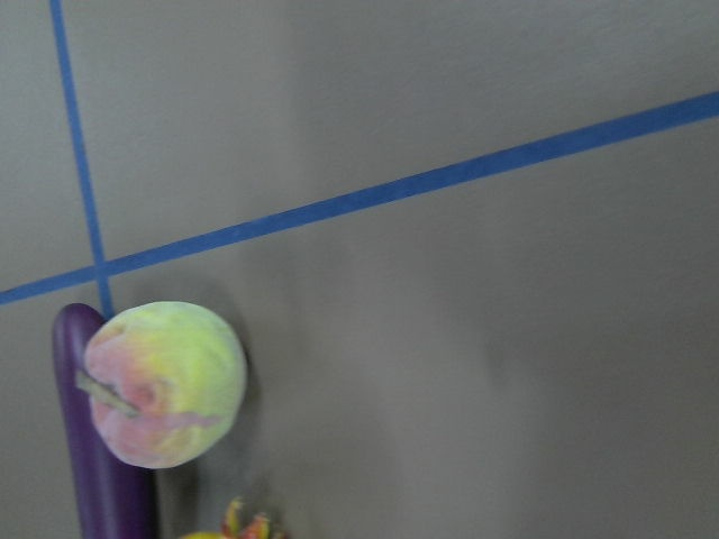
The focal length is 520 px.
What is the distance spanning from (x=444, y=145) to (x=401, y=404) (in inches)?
5.26

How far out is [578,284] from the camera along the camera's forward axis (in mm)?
235

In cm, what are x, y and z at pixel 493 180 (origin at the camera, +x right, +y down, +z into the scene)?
(6.4, -4.2, 24.9)

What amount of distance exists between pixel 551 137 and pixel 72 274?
315mm

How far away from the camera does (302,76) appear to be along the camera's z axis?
11.33 inches

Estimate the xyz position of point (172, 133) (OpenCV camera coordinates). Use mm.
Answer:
(-116, -84, 322)

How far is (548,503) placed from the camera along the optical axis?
0.789ft

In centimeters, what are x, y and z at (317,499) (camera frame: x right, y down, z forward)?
(-2.3, 12.8, 28.6)

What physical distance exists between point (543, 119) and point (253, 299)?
181 millimetres

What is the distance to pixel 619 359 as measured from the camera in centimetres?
22.9

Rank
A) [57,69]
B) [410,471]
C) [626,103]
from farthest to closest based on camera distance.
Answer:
[57,69] → [410,471] → [626,103]

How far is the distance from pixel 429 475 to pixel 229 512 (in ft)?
0.410

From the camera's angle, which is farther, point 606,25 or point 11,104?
point 11,104

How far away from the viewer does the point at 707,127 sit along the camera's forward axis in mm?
216

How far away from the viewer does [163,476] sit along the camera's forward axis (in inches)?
12.93

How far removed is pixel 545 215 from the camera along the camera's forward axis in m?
0.240

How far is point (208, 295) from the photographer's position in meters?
0.312

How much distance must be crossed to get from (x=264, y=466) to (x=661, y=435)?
0.204 metres

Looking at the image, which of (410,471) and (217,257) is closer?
(410,471)

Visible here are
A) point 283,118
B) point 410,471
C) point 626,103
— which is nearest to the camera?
point 626,103

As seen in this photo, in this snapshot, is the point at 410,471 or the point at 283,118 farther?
the point at 283,118

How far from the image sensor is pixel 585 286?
23.4 cm

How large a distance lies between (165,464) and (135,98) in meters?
0.225
